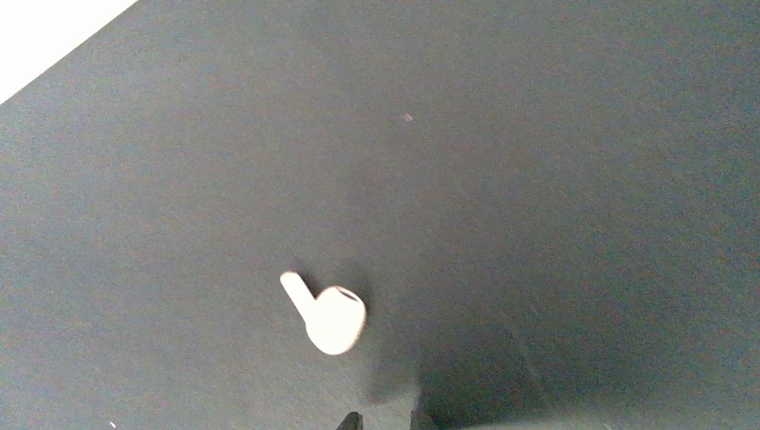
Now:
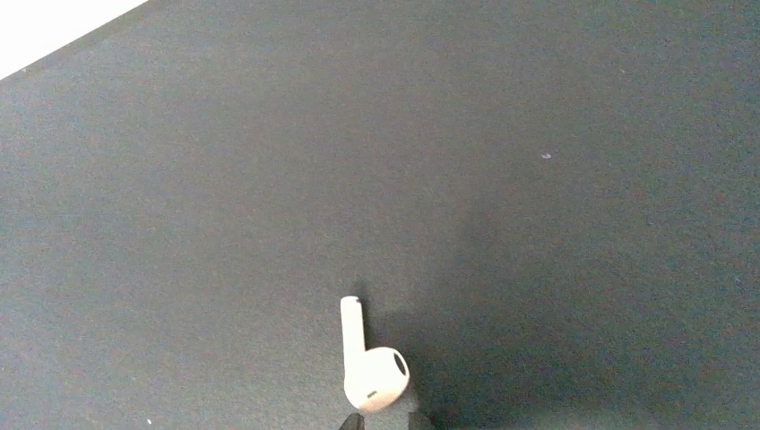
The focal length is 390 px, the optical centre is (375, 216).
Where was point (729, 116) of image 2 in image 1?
[538, 61]
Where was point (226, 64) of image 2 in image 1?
[147, 86]
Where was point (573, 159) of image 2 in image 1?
[429, 118]
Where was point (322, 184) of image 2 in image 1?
[236, 176]
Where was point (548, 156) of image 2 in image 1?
[408, 118]
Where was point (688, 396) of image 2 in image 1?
[538, 299]
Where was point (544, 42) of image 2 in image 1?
[396, 24]
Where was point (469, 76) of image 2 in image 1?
[342, 62]
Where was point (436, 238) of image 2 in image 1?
[332, 206]
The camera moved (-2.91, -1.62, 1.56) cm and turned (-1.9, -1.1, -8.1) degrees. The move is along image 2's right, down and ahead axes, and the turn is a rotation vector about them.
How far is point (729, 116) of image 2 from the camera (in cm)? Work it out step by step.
Same point in image 1: (538, 61)
Lens distortion: small
Without the rotation = (538, 61) rotated by (1.9, 1.1, 8.1) degrees = (571, 70)
Parallax in x = 571 - 729 = -158 px
Pixels from centre = 571 - 375 = 196 px
Depth = (focal length × move right - pixels from centre × move ahead) / parallax = (390 × (-2.91) - 196 × 1.56) / (-158) = (-1134.9 - 305.76) / (-158) = -1440.66 / (-158) = 9.1 cm
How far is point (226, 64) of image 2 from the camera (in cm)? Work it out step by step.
Same point in image 1: (147, 86)
Lens distortion: small
Without the rotation = (147, 86) rotated by (1.9, 1.1, 8.1) degrees = (175, 42)
Parallax in x = 175 - 226 = -51 px
Pixels from centre = 175 - 375 = -200 px
Depth = (focal length × move right - pixels from centre × move ahead) / parallax = (390 × (-2.91) - (-200) × 1.56) / (-51) = (-1134.9 - (-312)) / (-51) = -822.9 / (-51) = 16.1 cm
